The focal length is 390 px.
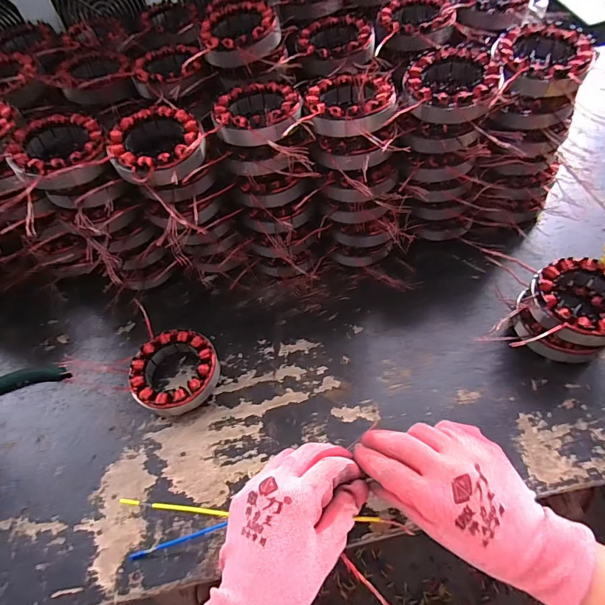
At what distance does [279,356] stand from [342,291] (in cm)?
11.0

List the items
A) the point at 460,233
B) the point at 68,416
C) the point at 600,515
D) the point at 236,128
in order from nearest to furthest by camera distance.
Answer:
1. the point at 236,128
2. the point at 68,416
3. the point at 460,233
4. the point at 600,515

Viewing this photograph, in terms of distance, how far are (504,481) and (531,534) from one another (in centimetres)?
3.4

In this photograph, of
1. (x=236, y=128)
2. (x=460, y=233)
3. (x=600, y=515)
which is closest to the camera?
(x=236, y=128)

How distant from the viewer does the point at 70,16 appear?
521 millimetres

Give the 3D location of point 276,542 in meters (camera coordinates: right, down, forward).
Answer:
(-0.016, 0.151, 0.244)

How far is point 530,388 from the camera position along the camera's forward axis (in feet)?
1.235

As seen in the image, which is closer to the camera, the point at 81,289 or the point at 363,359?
the point at 363,359

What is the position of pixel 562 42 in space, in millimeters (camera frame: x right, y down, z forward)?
(252, -251, 378)

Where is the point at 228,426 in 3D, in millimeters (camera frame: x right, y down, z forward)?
(-72, 121, 380)

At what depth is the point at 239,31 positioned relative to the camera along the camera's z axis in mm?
435

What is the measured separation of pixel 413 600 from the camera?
72.7 cm

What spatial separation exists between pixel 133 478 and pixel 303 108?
1.248ft

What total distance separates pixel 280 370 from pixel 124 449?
0.549 ft

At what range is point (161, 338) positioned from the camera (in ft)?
1.358

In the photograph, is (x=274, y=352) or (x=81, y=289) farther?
(x=81, y=289)

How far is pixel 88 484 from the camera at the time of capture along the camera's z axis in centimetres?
36.0

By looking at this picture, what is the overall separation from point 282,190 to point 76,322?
0.981ft

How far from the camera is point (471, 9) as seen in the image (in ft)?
1.421

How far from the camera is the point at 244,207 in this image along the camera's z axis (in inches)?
16.70

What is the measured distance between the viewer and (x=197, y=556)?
317mm

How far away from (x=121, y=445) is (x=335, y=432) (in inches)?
8.21

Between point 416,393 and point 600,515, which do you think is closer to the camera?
point 416,393
